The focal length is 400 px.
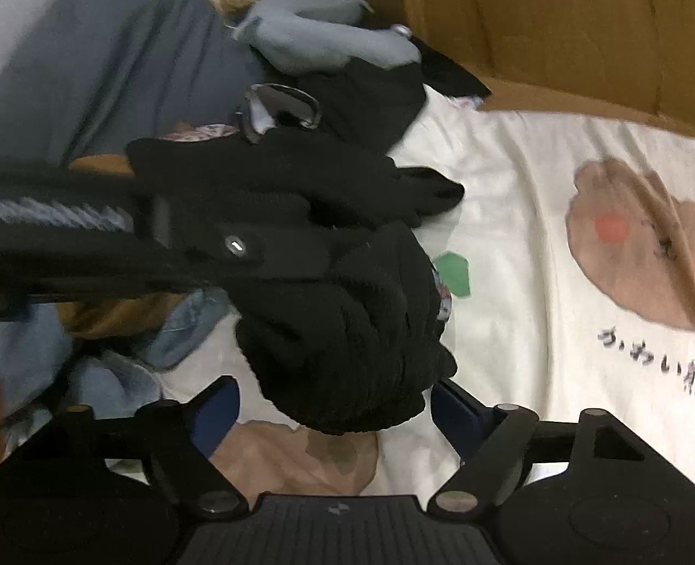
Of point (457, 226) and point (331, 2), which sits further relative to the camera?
point (331, 2)

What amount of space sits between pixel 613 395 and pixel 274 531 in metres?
0.283

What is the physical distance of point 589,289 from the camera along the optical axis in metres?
0.301

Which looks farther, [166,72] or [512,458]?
[166,72]

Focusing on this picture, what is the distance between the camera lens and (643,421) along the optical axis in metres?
0.219

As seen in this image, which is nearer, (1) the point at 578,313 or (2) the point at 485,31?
(1) the point at 578,313

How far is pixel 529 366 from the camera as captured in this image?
282mm

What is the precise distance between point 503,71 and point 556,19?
0.157m

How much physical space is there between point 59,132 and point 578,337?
26.26 inches

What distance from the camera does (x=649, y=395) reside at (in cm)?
22.8

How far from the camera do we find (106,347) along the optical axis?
0.430 metres

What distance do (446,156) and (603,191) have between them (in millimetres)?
197

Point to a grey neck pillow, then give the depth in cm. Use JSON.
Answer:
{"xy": [324, 34], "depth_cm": 49.6}

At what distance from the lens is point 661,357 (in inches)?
9.43

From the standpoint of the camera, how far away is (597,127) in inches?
16.59

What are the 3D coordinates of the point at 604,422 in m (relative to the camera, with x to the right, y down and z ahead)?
(0.060, 0.032, 0.077)

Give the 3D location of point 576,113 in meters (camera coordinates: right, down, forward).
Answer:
(0.332, -0.246, 0.487)

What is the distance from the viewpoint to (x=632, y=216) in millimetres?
322
